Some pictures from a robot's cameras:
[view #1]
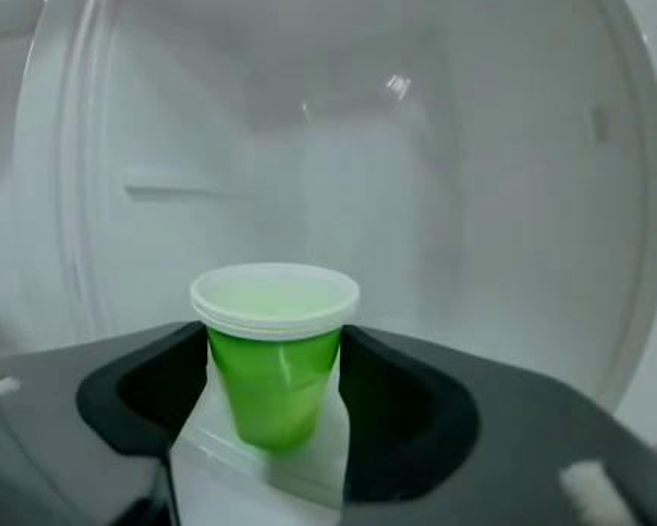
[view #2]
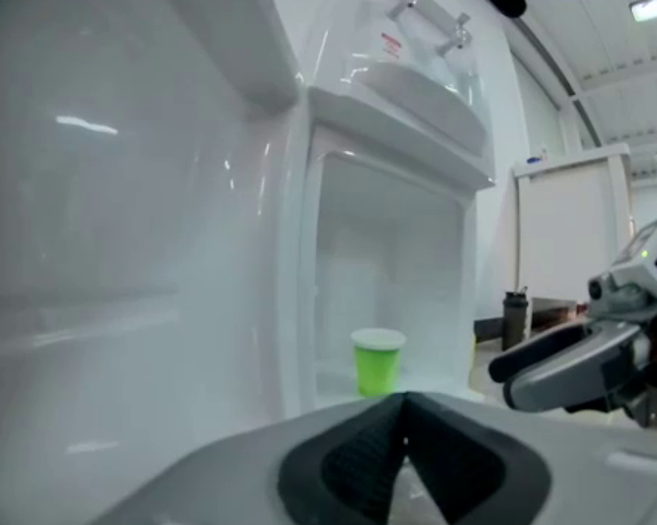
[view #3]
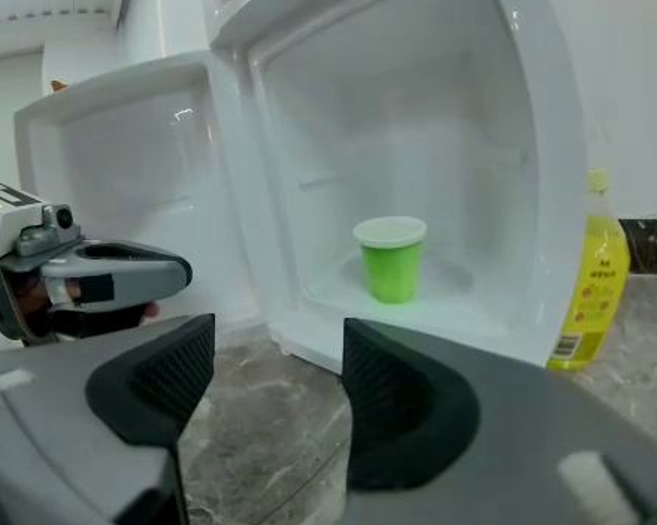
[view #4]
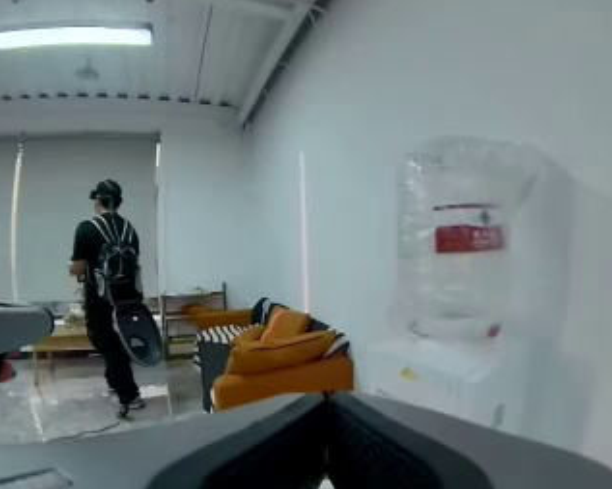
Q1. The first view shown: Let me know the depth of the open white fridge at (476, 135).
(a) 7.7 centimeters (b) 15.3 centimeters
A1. b

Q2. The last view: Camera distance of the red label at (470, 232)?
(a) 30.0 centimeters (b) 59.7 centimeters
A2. b

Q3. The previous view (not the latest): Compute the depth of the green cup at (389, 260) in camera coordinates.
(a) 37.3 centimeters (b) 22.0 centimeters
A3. b

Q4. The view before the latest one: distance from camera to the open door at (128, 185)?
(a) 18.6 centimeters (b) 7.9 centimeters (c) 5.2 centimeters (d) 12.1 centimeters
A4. a

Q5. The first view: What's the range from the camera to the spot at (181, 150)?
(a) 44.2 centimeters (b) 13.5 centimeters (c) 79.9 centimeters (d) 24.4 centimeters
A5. b

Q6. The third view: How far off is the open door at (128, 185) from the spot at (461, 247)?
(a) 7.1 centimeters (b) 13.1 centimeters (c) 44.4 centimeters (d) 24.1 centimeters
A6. c

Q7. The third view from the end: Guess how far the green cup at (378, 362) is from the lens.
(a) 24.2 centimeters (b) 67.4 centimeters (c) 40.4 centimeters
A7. a

